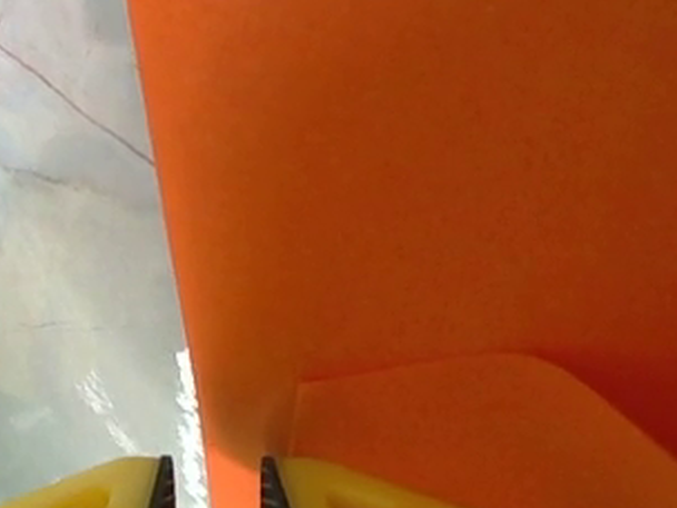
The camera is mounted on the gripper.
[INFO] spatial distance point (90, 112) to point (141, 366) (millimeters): 34
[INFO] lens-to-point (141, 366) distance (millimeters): 103
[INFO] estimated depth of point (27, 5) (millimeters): 80
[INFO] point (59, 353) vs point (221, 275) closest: point (221, 275)
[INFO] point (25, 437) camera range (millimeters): 139
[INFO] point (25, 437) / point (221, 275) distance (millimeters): 74
